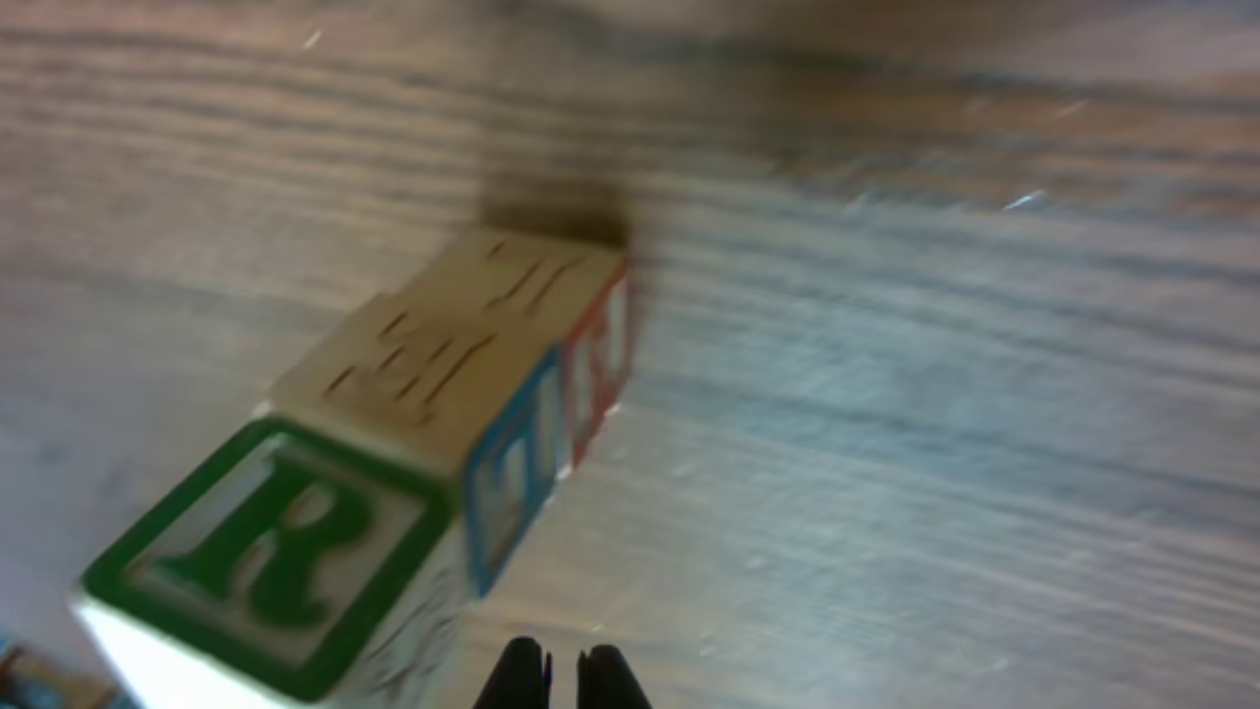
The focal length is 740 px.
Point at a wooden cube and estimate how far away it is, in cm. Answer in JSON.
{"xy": [266, 604], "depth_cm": 7.6}
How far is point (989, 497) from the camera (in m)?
0.131
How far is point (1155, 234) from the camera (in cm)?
9.6
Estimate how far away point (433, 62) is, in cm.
12.2
